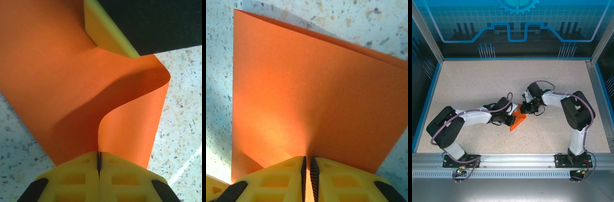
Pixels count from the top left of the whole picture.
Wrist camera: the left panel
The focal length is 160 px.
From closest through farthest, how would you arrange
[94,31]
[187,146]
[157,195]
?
[157,195]
[94,31]
[187,146]

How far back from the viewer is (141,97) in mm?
104

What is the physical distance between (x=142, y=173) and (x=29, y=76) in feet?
0.252

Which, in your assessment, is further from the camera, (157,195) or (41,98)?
(41,98)

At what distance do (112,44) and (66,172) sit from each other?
0.208 feet

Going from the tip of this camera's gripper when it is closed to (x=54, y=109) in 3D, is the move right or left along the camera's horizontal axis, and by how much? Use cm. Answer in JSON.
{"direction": "left", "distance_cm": 2.7}

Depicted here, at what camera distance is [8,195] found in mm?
92

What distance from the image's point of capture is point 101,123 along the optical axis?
9.7 cm

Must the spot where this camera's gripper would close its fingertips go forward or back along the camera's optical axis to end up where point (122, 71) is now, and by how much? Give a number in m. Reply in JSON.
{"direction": "forward", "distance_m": 0.018}

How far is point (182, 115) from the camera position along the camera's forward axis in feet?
0.433

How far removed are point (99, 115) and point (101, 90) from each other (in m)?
0.017

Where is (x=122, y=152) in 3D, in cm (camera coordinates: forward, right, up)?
(10.1, 1.3, -3.2)

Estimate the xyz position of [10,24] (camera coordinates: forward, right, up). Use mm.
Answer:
(89, -50, 42)

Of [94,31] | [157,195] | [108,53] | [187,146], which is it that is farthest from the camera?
[187,146]

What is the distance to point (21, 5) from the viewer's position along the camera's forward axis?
0.091 metres

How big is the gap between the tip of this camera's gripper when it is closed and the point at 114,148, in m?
0.012

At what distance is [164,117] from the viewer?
0.415ft

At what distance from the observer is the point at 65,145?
9.9 centimetres

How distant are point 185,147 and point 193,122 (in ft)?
0.070

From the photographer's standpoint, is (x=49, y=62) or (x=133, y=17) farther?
(x=49, y=62)

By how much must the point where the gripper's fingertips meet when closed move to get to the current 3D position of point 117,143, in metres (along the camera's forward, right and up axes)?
(0.007, 0.010, 0.008)

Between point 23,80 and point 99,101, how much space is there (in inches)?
1.87

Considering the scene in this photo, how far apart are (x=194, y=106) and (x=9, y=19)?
14.5cm

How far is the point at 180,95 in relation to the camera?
131 millimetres

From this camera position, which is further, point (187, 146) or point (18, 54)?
point (187, 146)

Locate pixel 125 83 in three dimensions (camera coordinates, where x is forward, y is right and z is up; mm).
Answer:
(112, 17, 12)

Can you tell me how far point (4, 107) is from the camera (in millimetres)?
91
